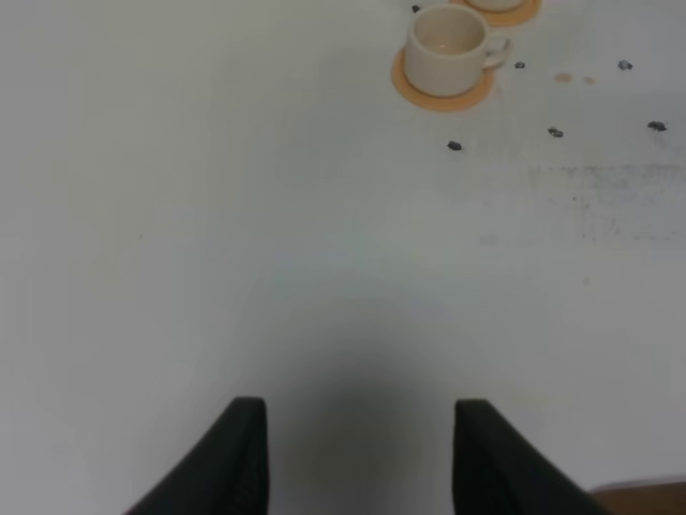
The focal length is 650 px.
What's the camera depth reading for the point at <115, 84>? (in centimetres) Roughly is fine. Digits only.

47

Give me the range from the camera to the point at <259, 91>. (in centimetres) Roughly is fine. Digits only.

47

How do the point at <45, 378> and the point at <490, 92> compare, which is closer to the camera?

point at <45, 378>

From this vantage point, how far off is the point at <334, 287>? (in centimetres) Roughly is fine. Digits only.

39

